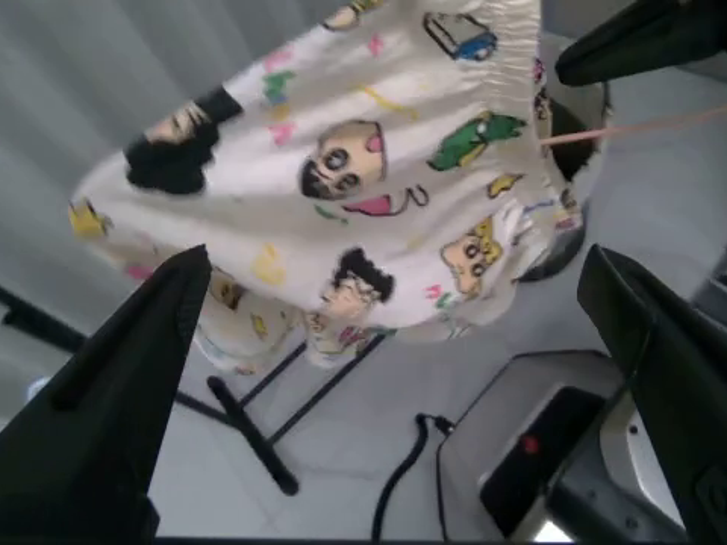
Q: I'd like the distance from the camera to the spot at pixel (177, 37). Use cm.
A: 118.0
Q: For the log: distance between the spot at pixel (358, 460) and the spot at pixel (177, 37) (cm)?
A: 111.6
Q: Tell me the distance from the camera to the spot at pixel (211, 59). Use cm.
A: 126.9
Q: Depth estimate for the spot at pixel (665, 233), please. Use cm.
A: 126.5
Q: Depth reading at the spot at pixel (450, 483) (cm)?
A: 87.5
